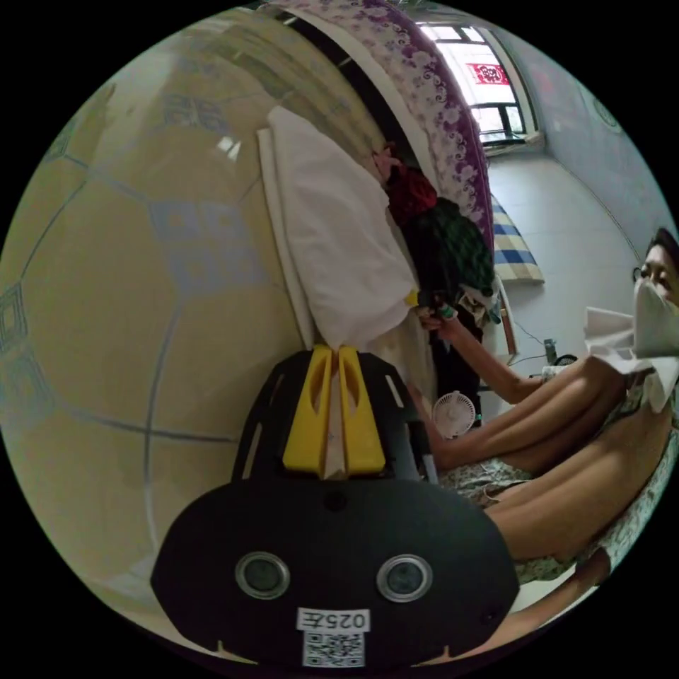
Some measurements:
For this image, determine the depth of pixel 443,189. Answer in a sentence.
The distance between the camera and pixel 443,189 comes out to 82.9 cm.
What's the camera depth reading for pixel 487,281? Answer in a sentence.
The z-distance from the camera to pixel 487,281 is 92.0 cm.
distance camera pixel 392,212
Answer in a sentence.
The distance between the lens and pixel 392,212 is 62.7 cm.
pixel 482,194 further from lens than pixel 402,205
Yes
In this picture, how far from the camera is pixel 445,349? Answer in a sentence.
The picture puts pixel 445,349 at a depth of 93.6 cm.
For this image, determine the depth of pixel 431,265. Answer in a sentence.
The range from the camera to pixel 431,265 is 83.5 cm.
